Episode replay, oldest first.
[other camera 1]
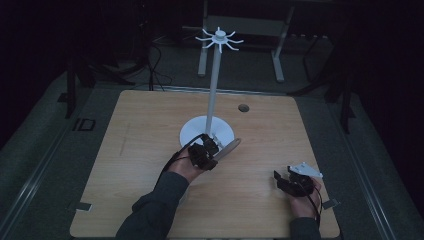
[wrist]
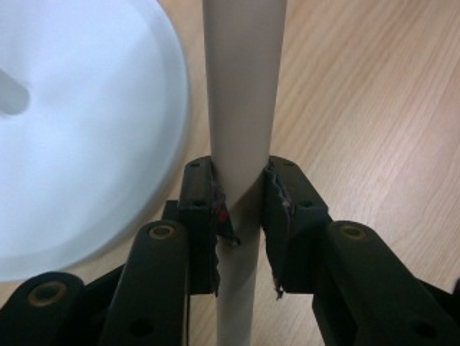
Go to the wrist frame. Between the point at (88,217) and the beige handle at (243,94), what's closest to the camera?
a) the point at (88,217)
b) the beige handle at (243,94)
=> b)
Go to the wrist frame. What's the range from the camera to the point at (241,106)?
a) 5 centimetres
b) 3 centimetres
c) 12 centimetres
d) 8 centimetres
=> d)
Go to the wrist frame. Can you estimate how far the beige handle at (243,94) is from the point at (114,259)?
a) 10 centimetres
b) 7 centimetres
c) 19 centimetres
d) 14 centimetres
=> d)
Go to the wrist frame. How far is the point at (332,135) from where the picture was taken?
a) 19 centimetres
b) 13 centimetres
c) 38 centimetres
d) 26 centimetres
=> a)
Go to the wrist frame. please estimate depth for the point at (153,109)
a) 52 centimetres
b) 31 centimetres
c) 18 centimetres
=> c)
